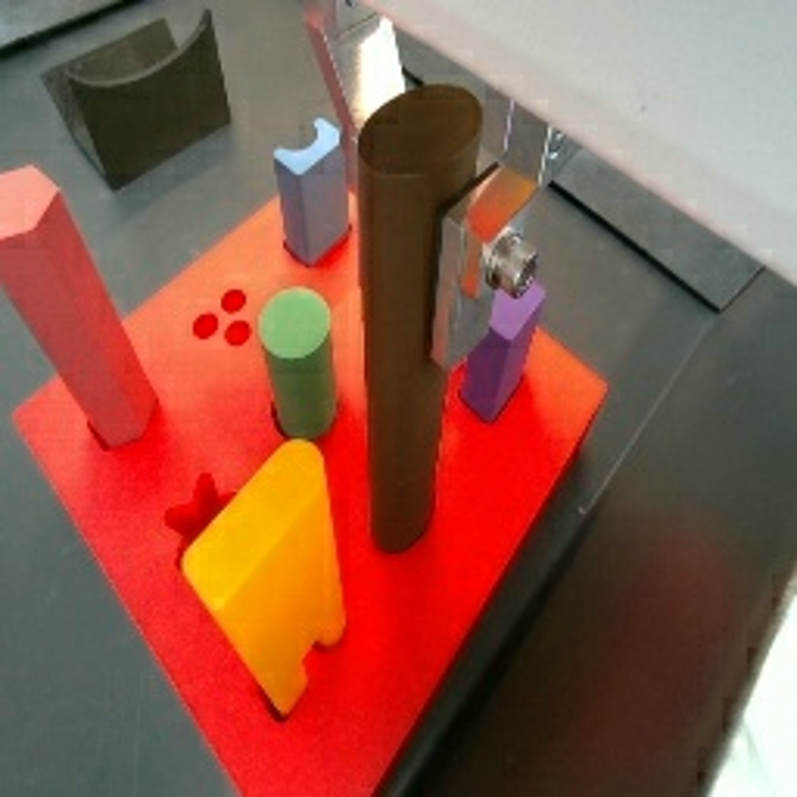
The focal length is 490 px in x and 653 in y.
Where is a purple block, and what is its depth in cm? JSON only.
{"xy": [493, 368], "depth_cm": 23.2}
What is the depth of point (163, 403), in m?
0.259
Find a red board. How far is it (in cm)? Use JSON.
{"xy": [412, 614], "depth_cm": 21.3}
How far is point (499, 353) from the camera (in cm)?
22.4
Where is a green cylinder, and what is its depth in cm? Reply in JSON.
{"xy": [294, 325], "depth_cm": 21.8}
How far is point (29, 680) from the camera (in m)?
0.245
